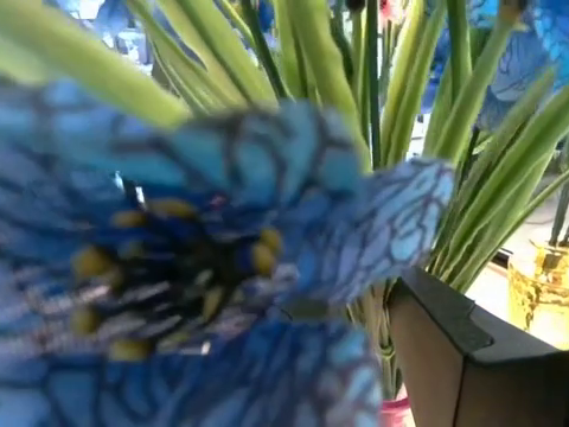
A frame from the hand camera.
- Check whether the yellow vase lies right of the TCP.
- Yes.
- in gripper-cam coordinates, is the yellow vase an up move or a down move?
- Down.
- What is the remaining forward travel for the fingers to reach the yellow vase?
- 7.3 in.
